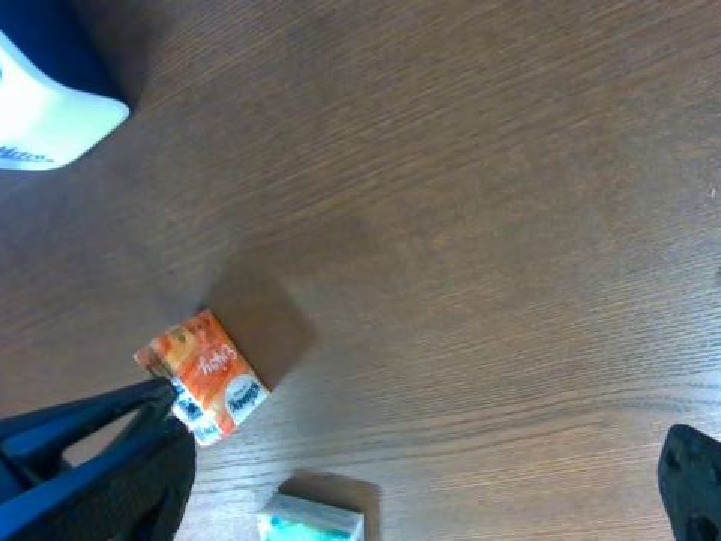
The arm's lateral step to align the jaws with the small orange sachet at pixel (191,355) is 5.8 in to the left.
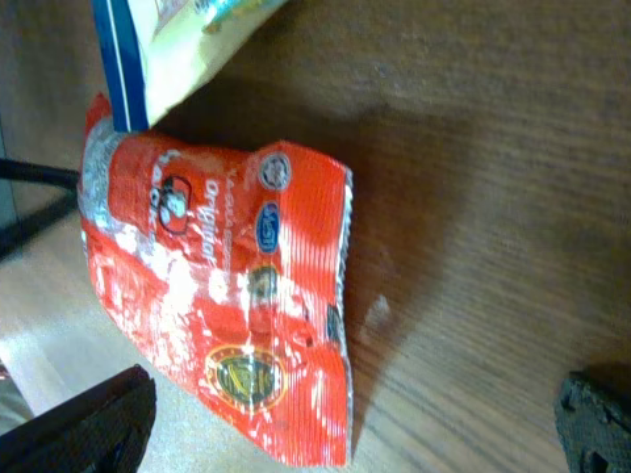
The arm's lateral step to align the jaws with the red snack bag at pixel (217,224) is 1.6 in to the left.
